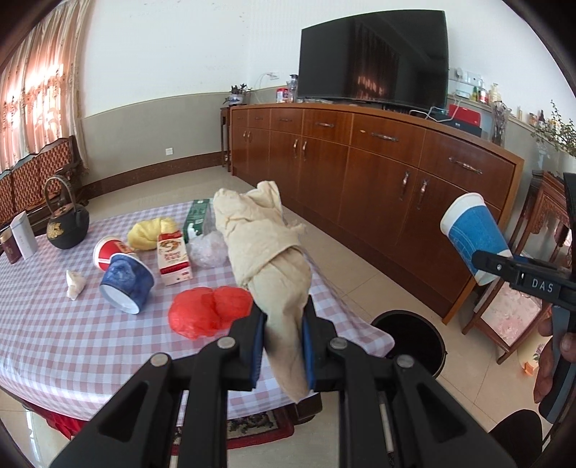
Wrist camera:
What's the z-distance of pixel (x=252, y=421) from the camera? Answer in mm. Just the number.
413
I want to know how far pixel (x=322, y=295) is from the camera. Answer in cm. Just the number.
31.1
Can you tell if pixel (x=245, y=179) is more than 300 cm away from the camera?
no
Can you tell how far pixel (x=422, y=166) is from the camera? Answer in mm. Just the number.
699
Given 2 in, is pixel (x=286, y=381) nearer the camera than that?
no
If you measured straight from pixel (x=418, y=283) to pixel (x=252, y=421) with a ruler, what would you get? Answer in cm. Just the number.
88.1
